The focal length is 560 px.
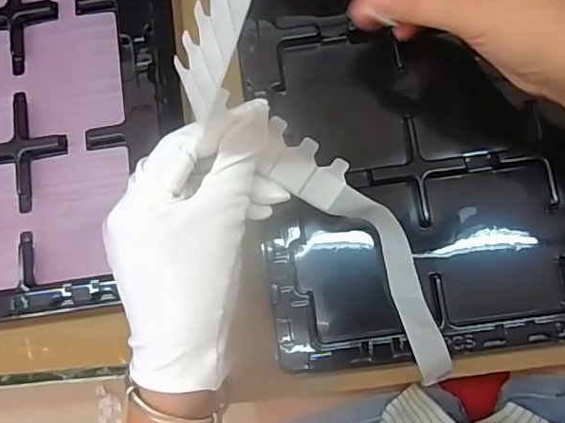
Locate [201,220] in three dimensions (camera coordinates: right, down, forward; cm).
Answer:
(-3.8, 0.4, 26.7)

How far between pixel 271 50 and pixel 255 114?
0.370 feet

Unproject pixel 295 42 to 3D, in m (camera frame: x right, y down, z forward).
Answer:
(0.010, -0.117, 0.377)

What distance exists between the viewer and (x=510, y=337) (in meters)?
0.336

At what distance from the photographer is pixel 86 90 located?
41.1cm

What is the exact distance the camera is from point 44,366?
17.39 inches

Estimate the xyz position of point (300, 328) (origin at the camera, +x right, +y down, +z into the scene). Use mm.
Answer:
(12, 72, 349)

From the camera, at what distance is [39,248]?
1.315 feet

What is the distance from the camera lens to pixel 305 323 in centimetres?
34.9

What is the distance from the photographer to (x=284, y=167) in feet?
0.972

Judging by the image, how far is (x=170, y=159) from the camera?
270 mm

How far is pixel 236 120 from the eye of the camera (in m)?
0.275

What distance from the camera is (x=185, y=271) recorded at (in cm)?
26.5
